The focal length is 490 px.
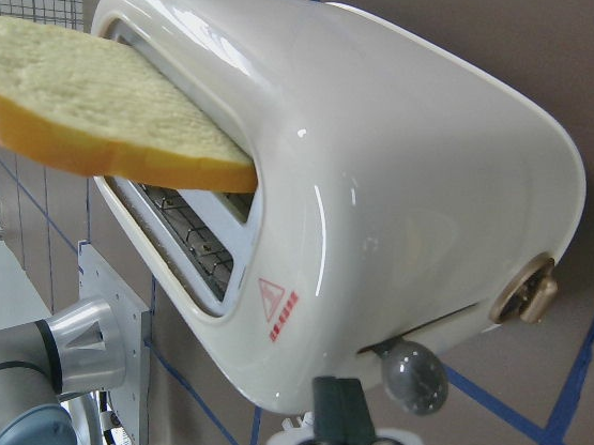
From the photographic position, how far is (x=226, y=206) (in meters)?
0.192

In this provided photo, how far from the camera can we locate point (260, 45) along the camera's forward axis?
0.182 m

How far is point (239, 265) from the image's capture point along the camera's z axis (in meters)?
0.190

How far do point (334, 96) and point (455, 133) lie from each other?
45 millimetres

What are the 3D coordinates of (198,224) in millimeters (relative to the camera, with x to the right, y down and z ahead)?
(-48, 1, 240)

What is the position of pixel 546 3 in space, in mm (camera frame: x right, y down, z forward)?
(121, -106, 238)

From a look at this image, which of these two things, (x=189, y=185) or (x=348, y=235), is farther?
(x=189, y=185)

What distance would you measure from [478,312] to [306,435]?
0.088 m

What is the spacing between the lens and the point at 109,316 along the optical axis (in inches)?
29.44

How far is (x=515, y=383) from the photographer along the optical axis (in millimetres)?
280

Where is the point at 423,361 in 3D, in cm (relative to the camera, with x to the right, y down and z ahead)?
(4.0, 4.4, 15.6)

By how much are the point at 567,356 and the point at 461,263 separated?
0.130m

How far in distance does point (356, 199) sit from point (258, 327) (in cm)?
6.4

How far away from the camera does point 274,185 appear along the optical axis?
159 mm

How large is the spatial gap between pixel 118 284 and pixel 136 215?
0.508 meters

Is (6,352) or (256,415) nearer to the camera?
(256,415)

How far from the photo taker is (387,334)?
6.46 inches

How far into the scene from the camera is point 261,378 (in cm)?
18.0

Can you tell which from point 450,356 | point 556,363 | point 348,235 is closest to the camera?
point 348,235

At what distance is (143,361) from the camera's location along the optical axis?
702 millimetres

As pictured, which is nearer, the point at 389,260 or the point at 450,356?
the point at 389,260

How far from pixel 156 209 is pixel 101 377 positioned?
58.0cm

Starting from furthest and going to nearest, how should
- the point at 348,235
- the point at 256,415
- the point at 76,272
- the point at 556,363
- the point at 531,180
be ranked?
the point at 76,272 → the point at 256,415 → the point at 556,363 → the point at 531,180 → the point at 348,235
